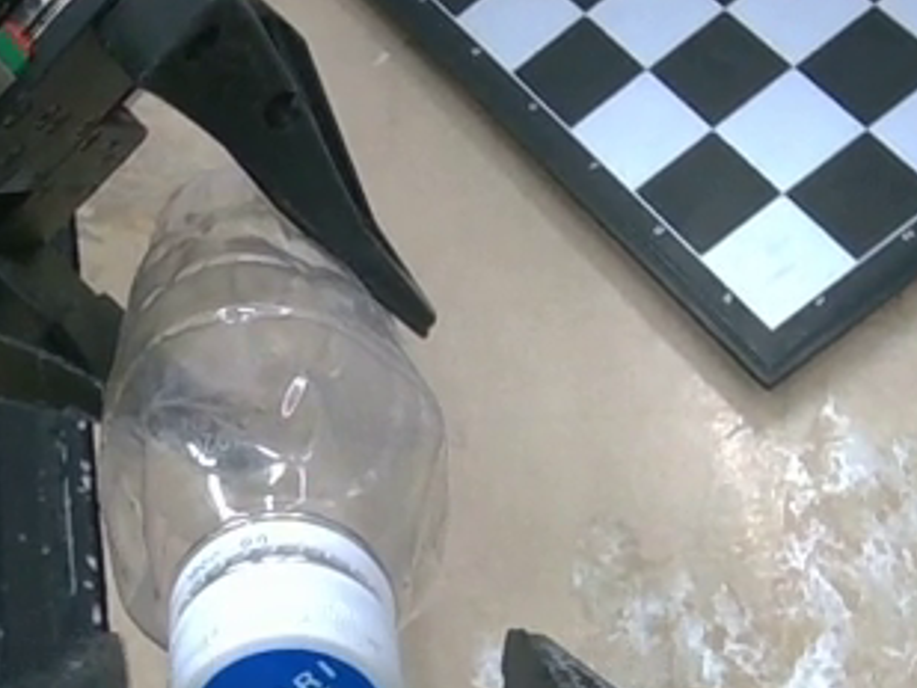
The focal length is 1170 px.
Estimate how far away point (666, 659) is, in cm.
38.3
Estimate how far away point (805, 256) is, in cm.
38.7
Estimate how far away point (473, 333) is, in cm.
43.5
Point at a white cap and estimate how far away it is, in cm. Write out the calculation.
Pixel: (286, 650)
Opposite edges: (170, 665), (399, 665)
Size in the image = 399 − 170 = 229 px
Real size ≈ 2.8 cm
Distance = focal length × real size / size in the image = 1170 × 2.8 / 229 = 14.3 cm
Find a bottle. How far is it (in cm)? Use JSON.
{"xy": [274, 487], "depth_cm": 16.5}
